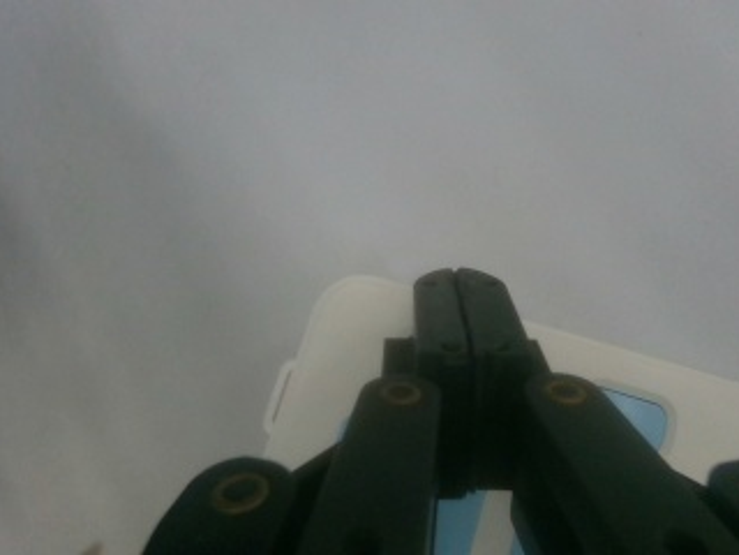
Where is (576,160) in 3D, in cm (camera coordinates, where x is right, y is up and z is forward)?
(6.4, 3.6, 15.0)

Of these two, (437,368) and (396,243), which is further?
(396,243)

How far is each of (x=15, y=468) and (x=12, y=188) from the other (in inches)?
3.35

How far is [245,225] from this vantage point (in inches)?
6.19

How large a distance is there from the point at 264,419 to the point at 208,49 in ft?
0.40

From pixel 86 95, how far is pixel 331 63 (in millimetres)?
81

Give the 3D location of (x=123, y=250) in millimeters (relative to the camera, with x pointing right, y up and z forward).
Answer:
(-75, 8, 160)

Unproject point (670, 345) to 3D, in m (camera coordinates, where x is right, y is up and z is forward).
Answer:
(0.086, -0.020, 0.137)

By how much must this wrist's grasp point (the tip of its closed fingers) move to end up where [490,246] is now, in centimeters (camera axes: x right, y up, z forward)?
(1.8, 1.6, 3.6)

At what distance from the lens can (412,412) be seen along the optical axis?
0.07 m

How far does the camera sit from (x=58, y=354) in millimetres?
156

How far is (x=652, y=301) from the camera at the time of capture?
0.14m

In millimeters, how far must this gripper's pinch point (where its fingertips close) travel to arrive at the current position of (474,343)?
32

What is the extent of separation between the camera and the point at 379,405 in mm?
70

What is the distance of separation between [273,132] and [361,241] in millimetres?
46

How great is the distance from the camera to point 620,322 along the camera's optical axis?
140 mm

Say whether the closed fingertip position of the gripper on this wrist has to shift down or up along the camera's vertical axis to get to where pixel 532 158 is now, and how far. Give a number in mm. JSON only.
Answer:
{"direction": "up", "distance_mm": 43}

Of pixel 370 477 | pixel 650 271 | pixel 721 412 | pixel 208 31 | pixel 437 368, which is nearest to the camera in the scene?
pixel 370 477

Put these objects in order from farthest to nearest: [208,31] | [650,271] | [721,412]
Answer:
[208,31], [650,271], [721,412]

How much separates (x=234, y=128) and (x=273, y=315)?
2.44 inches

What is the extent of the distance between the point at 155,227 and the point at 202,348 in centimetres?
4.1

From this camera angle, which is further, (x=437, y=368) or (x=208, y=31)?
(x=208, y=31)

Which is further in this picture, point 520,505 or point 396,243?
point 396,243

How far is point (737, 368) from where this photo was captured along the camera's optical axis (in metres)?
0.13

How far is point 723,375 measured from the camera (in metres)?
0.13

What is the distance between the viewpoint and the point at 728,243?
140 millimetres

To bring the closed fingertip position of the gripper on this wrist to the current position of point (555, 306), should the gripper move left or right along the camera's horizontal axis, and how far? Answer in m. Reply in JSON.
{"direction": "right", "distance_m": 0.036}
